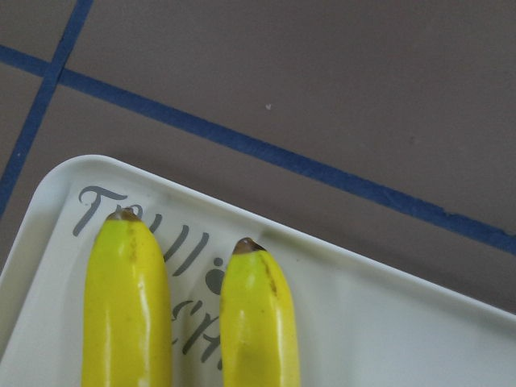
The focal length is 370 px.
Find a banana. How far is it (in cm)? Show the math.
Location: (259, 338)
Opposite edges: (219, 315), (293, 310)
Span in the image = √((293 − 219)² + (315 − 310)²) = 74 px
True span ≈ 3.4 cm
Depth = focal length × true span ÷ span in the image = 370 × 3.4 ÷ 74 = 17.0 cm
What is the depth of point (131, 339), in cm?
16.9
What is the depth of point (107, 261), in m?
0.174
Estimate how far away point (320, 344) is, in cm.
19.3
